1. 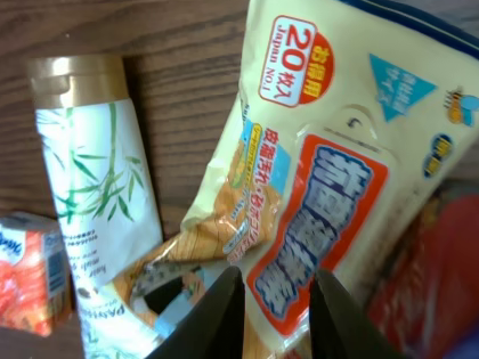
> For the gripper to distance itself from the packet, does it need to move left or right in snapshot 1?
right
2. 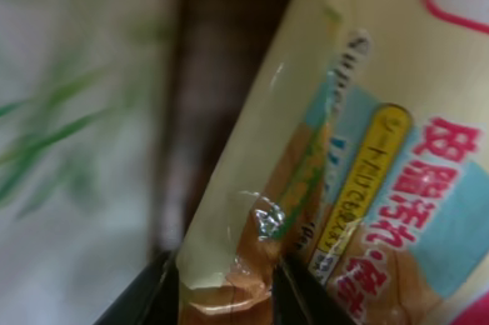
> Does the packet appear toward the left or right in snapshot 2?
right
